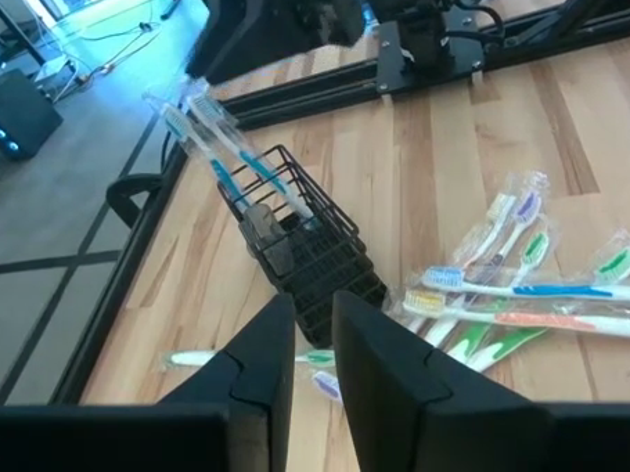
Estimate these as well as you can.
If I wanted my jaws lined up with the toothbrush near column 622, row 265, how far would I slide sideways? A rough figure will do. right 23 cm
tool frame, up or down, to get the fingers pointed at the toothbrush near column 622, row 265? down
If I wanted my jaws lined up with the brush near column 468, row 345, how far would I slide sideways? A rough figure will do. right 13 cm
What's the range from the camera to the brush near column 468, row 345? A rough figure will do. around 32 cm
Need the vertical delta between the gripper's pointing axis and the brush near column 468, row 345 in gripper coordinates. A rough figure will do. down 14 cm
